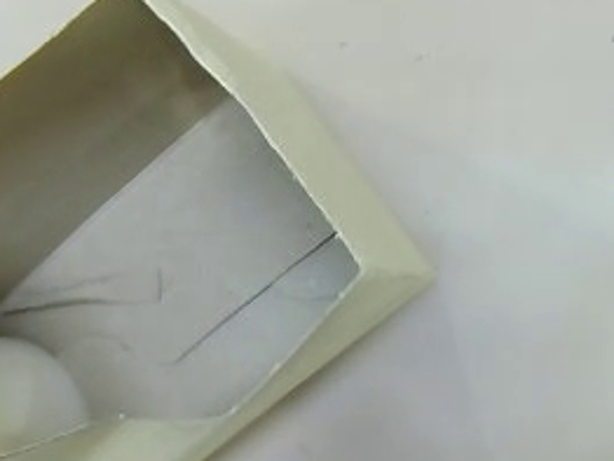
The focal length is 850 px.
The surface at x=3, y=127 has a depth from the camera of 0.200 metres.
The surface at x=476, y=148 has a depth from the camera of 0.240 metres.
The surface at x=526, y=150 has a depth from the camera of 0.235 metres.
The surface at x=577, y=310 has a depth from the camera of 0.226 metres.
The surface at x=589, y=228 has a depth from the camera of 0.227 metres.
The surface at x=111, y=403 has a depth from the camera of 0.268 metres.
